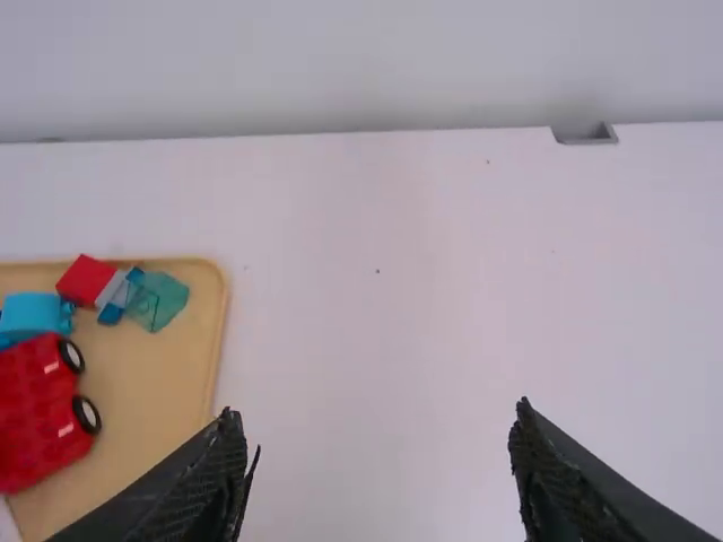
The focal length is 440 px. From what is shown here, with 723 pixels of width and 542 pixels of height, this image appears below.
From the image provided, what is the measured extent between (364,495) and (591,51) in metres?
0.451

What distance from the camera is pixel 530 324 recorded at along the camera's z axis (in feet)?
1.114

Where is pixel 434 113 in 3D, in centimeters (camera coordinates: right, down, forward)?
(6.8, -17.6, 47.8)

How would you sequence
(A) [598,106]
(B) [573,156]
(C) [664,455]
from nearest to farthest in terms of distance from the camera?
1. (C) [664,455]
2. (B) [573,156]
3. (A) [598,106]

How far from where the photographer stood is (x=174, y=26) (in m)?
0.391

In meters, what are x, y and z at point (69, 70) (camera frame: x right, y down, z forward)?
(-0.288, -0.196, 0.417)

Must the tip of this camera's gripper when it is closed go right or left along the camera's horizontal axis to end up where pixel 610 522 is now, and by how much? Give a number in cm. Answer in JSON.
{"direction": "right", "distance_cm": 3.1}

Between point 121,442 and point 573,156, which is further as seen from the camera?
point 573,156

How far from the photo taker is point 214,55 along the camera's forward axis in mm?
414

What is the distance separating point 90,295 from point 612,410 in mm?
382

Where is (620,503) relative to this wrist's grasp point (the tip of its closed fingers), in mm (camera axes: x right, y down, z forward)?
(33, -4, -37)

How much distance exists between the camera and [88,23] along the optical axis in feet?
1.264

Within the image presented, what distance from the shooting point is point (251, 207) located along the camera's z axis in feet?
1.332

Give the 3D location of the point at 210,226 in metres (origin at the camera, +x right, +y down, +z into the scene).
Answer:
(-0.144, -0.044, 0.393)

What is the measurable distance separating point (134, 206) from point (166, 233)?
0.051 m

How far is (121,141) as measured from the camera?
45.8cm

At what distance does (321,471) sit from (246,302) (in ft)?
0.466

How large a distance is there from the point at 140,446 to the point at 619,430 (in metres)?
0.318

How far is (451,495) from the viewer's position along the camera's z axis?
0.895 ft

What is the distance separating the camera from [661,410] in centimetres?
30.2

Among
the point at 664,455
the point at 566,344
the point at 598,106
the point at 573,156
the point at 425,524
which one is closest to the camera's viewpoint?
the point at 425,524

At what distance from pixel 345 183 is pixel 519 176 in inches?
6.69

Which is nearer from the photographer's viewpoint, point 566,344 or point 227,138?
point 566,344

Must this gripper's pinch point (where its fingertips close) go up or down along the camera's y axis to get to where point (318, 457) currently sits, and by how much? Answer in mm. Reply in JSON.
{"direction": "down", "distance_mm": 84}

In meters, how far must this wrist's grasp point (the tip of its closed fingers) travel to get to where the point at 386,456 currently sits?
0.208

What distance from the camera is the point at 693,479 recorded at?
27.8 cm

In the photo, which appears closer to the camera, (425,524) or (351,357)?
(425,524)
